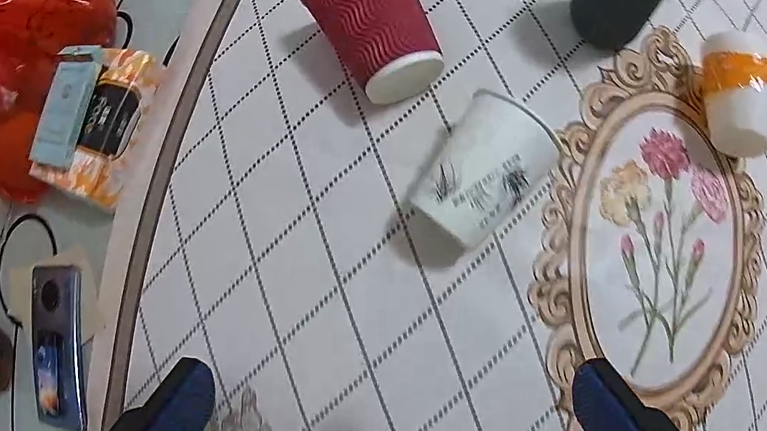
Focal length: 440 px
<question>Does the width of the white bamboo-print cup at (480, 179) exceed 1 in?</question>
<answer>yes</answer>
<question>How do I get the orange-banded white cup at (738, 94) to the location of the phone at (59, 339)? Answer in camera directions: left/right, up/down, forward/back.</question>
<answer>left by 23.0 in, down by 8.3 in, forward by 2.6 in</answer>
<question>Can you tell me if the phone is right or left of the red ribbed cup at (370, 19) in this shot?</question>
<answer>left</answer>
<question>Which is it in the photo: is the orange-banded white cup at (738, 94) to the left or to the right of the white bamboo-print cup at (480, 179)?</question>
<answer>right</answer>
